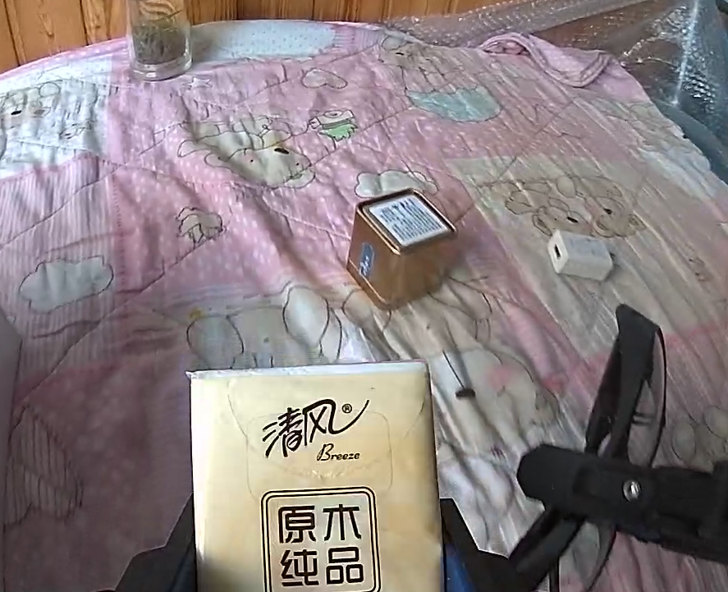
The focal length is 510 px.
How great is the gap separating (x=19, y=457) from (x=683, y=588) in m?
0.383

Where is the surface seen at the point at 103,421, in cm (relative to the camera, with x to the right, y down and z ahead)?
(-13.6, 6.3, 23.2)

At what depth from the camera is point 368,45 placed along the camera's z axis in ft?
1.904

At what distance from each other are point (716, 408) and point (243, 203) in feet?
1.252

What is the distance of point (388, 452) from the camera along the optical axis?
0.325 feet

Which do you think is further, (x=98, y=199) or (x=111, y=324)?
(x=98, y=199)

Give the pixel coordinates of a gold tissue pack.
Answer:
[318, 532]

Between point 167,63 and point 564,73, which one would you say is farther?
point 564,73

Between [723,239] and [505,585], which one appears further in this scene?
[723,239]

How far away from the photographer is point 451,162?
0.431 m

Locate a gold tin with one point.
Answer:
(400, 249)

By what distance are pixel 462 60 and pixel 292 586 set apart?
2.151 ft

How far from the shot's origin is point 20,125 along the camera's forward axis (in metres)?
0.411

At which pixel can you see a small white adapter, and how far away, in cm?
[577,253], 35.3 cm

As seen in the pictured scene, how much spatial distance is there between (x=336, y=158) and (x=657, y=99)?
23.71 inches

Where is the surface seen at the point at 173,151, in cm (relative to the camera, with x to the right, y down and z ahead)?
(-15.5, -12.6, 38.9)

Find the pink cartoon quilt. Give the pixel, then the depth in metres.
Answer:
(175,167), 0.377 metres

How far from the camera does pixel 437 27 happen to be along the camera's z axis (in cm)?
61.8

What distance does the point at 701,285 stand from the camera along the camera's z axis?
1.288 ft

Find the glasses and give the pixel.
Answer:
[626,413]

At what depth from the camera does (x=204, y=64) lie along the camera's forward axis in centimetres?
51.3

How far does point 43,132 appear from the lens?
1.321ft

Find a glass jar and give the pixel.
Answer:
[158,6]
